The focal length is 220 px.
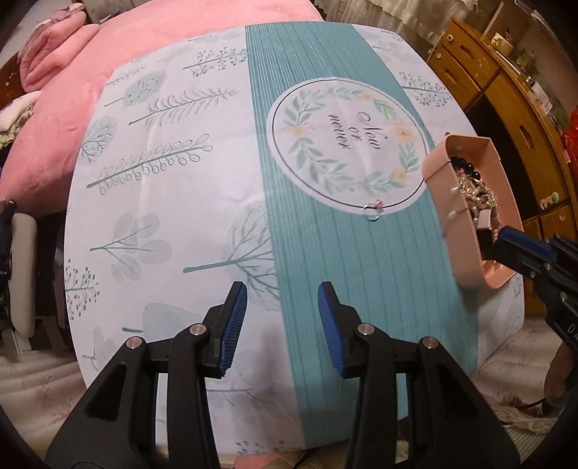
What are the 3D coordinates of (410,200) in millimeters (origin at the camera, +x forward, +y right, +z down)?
(212, 137, -29)

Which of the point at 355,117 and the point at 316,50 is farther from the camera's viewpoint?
the point at 316,50

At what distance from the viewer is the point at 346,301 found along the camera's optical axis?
18.5 cm

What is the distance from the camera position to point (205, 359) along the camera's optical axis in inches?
2.58

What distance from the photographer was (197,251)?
19.4 cm

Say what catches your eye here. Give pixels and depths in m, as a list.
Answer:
- pink box [437,202]: 0.206 m

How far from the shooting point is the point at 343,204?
20.8 cm

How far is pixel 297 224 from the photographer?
0.664 ft

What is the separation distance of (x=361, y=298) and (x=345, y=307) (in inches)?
4.10

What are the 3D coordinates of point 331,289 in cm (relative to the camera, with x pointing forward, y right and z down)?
(11.3, 2.5, 3.3)

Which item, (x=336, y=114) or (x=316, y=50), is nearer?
(x=336, y=114)

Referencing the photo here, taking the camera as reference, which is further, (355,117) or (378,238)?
(355,117)

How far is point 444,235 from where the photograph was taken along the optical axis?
202 millimetres

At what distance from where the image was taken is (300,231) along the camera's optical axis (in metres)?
0.201

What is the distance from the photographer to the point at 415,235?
0.202m

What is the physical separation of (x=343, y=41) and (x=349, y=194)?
32.5cm

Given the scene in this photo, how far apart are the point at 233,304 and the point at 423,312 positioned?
7.60 inches

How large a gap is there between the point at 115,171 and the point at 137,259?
0.126m
